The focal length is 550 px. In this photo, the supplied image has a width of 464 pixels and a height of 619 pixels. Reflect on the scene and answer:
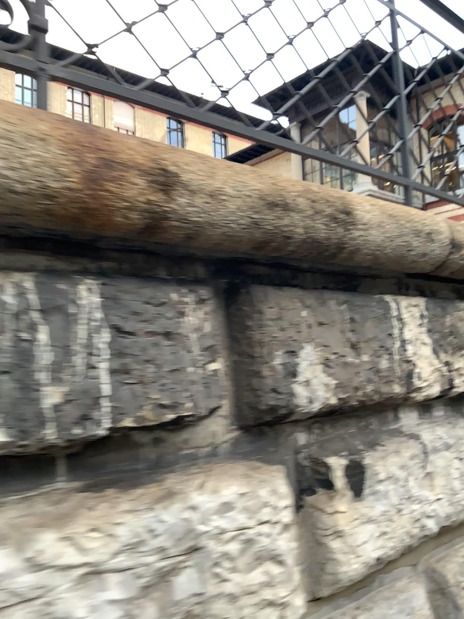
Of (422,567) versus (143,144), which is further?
(422,567)

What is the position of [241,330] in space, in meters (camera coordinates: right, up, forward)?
(0.02, -0.05, 1.31)

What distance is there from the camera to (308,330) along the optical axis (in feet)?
4.63

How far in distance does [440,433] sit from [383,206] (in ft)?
2.60

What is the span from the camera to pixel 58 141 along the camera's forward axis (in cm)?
87

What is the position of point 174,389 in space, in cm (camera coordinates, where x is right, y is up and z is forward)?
(-12, -16, 110)

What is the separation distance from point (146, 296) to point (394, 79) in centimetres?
144

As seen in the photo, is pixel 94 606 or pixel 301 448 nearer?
pixel 94 606

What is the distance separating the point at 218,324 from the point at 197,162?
352mm

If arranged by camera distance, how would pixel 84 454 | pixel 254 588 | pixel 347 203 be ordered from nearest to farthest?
pixel 84 454 → pixel 254 588 → pixel 347 203

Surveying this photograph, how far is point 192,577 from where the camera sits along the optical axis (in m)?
1.06

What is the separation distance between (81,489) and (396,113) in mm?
1706

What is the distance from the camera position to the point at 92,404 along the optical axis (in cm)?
98

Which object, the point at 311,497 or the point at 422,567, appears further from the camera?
the point at 422,567

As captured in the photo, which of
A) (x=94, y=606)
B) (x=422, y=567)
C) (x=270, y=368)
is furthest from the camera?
(x=422, y=567)

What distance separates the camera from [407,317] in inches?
69.1

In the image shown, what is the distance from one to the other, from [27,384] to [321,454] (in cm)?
81

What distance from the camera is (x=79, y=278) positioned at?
3.33 feet

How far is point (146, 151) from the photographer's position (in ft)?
3.24

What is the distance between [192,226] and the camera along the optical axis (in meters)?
1.09

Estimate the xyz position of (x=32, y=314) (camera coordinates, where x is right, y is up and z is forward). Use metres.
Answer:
(-0.34, -0.01, 0.94)

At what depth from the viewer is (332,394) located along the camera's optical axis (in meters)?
1.44

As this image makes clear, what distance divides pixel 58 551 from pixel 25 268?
491mm
